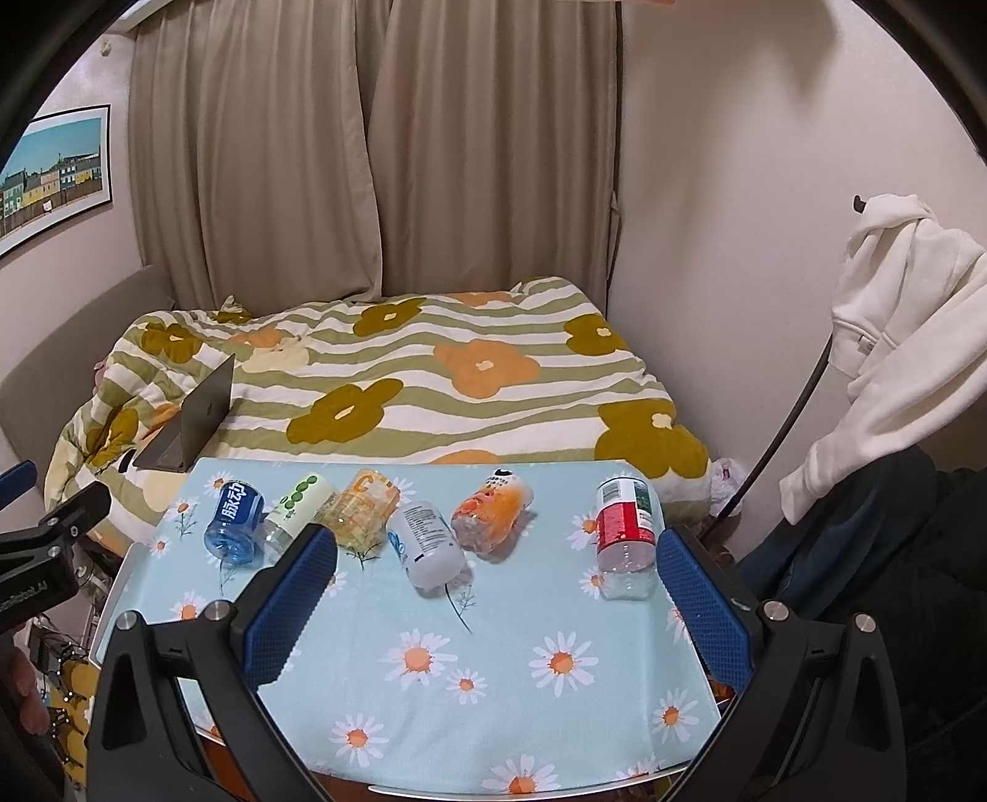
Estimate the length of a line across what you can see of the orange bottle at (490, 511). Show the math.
True size ≈ 5.8 cm
Edges: (473, 494), (511, 532)
Apparent size = √((511 - 473)² + (532 - 494)²) = 54 px
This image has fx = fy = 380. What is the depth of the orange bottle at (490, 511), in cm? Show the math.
Depth = focal length · true size / apparent size = 380 · 5.8 / 54 = 40.8 cm
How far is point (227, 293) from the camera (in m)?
1.44
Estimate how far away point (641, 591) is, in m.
0.35
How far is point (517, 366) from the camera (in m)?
1.06
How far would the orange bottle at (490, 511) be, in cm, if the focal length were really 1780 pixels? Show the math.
Depth = focal length · true size / apparent size = 1780 · 5.8 / 54 = 191.2 cm
